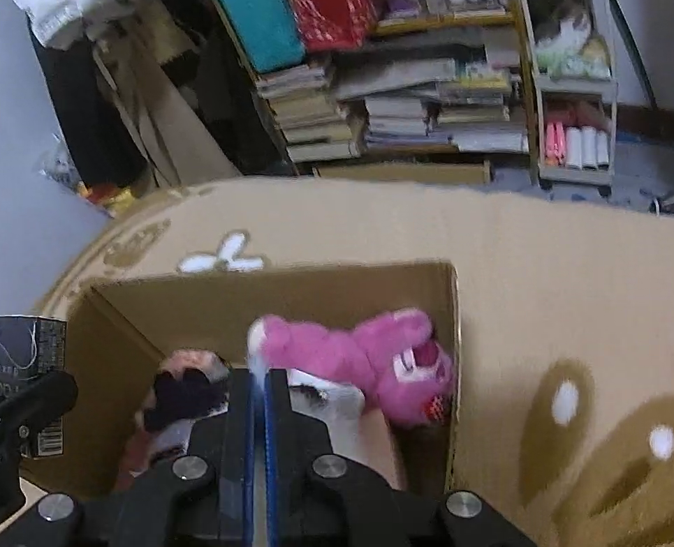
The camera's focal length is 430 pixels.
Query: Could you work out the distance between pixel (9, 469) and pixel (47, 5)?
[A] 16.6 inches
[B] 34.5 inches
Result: [B] 34.5 inches
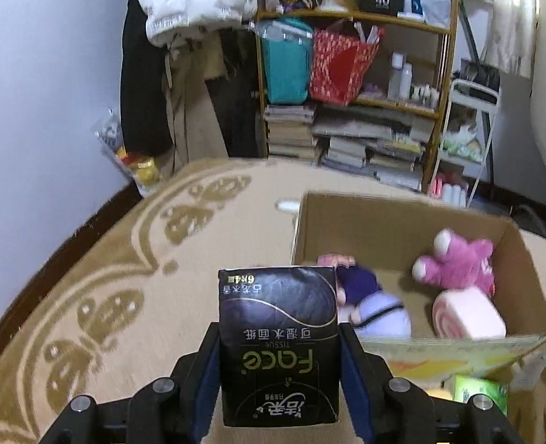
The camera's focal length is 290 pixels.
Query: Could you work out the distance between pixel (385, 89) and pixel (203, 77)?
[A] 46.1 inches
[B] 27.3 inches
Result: [B] 27.3 inches
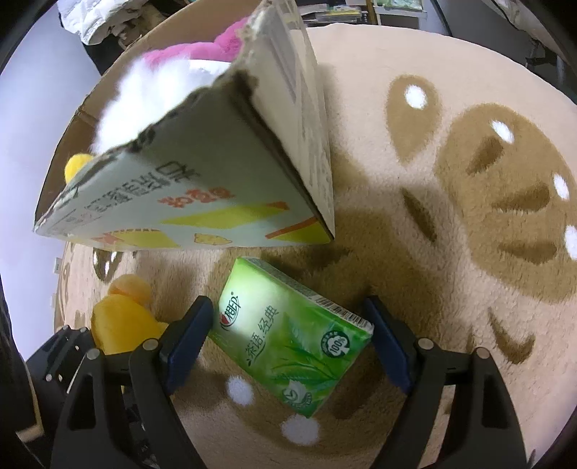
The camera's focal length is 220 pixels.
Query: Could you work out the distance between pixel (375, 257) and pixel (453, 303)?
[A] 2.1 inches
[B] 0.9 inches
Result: [A] 2.1 inches
